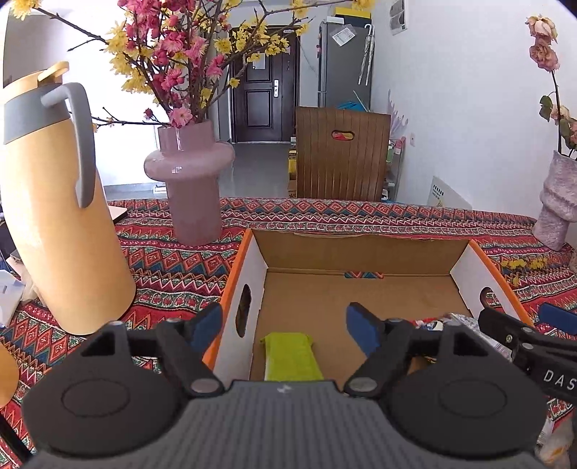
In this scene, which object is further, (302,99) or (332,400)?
(302,99)

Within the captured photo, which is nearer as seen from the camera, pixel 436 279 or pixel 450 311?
pixel 450 311

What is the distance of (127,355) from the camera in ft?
0.231

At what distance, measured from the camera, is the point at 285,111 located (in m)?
4.228

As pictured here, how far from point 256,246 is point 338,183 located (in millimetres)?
850

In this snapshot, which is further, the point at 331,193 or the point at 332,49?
the point at 332,49

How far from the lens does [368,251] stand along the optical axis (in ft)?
1.159

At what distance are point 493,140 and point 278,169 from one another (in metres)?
2.625

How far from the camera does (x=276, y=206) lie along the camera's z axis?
22.54 inches

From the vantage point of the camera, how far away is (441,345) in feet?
0.246

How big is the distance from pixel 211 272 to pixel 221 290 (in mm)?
48

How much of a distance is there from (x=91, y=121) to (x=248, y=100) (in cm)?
462.4

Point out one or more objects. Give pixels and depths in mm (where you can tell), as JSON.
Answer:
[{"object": "lime-green snack pack", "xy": [291, 356]}, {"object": "tall cream jug", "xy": [54, 202], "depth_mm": 190}, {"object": "open cardboard box", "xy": [364, 249], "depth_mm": 351}, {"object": "pink vase", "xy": [191, 180], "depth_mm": 383}]

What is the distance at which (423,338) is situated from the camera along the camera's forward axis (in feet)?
0.284

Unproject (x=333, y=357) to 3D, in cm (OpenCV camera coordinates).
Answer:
(5.1, 12.2, 26.2)

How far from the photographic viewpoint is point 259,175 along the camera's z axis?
3.030 meters

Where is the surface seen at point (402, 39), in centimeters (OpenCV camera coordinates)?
(91.1, -155.4, 150.1)

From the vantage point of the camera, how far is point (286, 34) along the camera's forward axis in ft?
11.321
